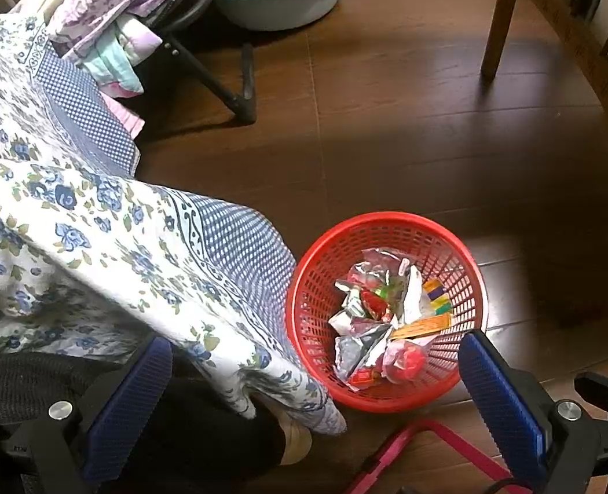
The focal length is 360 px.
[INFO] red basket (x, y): x=314, y=282
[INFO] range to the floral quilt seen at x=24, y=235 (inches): 3.8
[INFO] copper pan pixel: Can't see any copper pan.
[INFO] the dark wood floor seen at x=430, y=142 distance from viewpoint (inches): 23.5
